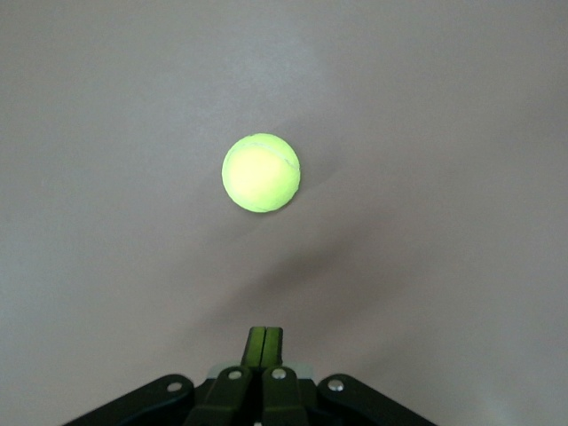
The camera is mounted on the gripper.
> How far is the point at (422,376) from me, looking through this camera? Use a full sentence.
Relative to the camera, the point at (422,376) sits at a depth of 36.3 cm.
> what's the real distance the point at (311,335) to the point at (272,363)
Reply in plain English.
Straight-line distance, the point at (311,335) to the point at (272,363): 22.9 cm.
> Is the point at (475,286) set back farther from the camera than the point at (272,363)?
Yes.
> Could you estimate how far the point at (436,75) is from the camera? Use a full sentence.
The point at (436,75) is at a depth of 31.1 cm.
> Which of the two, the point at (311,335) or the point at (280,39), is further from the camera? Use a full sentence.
Of the two, the point at (311,335) and the point at (280,39), the farther is the point at (311,335).
